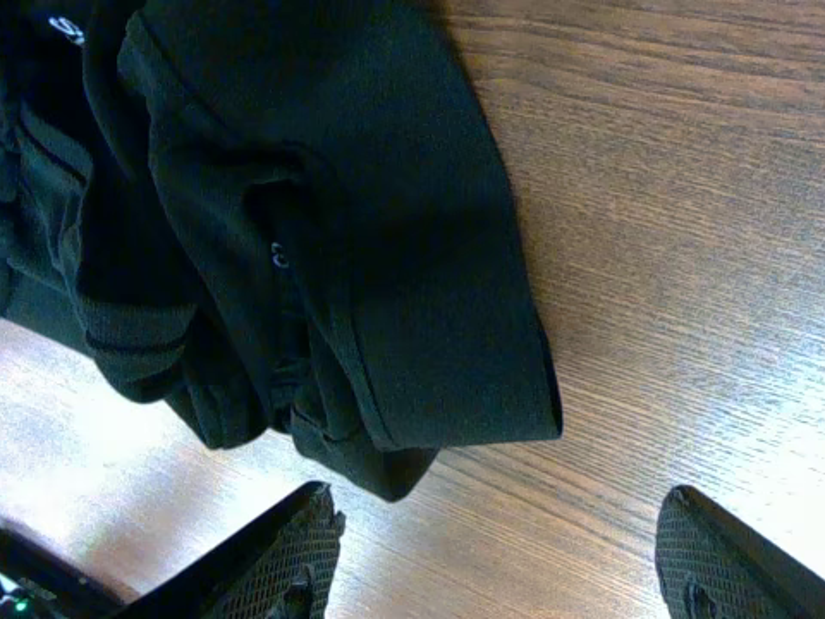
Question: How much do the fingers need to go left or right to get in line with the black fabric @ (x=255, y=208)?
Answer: 8.7 centimetres to the left

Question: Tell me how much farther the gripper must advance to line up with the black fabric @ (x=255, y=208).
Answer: 12.2 centimetres

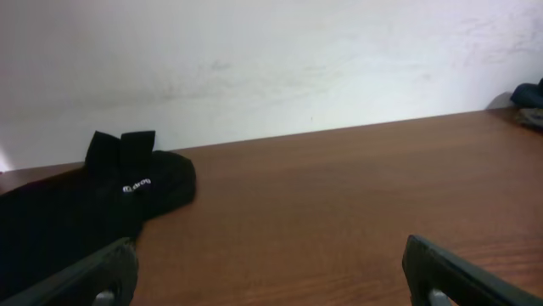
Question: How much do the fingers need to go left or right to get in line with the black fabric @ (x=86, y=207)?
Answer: 29.4 centimetres to the left

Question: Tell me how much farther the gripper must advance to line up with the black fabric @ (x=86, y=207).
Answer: 27.7 centimetres

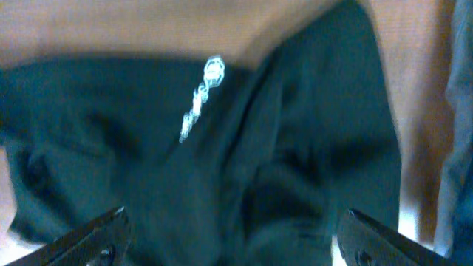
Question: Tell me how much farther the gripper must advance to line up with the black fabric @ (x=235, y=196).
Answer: 13.7 centimetres

